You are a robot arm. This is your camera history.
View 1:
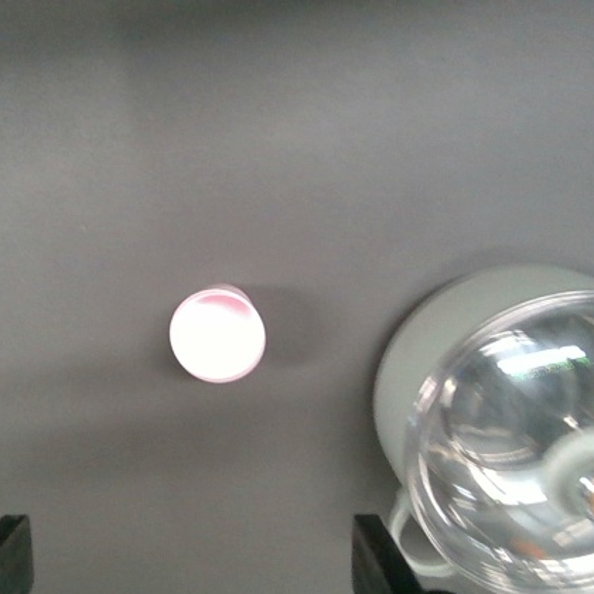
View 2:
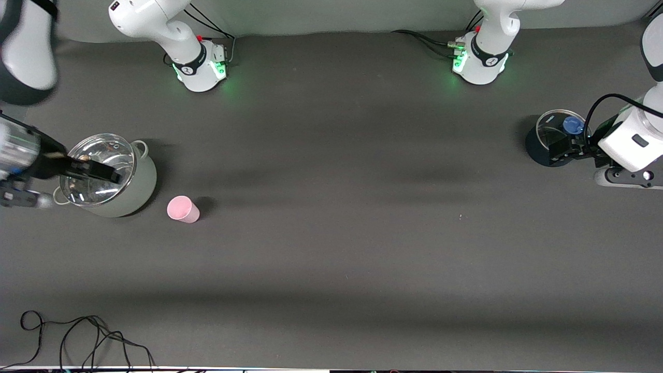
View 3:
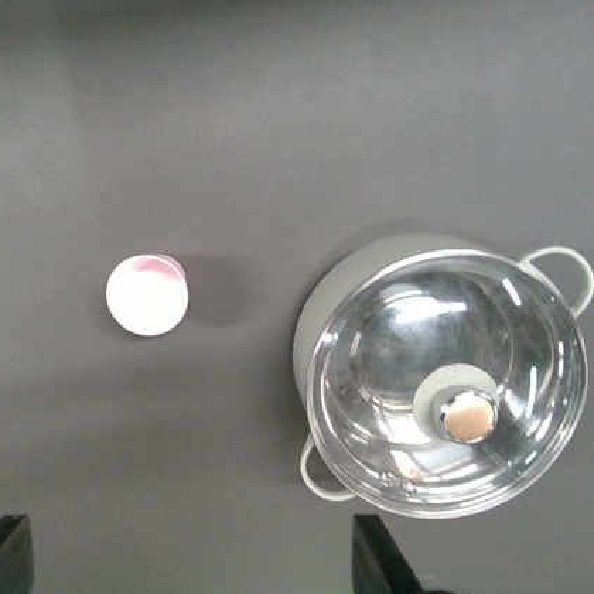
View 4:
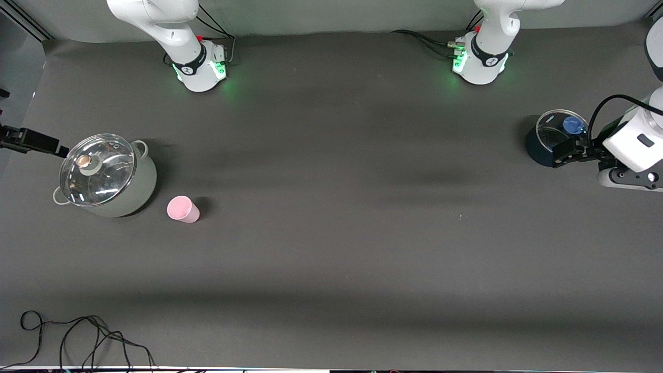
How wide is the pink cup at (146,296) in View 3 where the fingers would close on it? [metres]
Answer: Around 0.08 m.
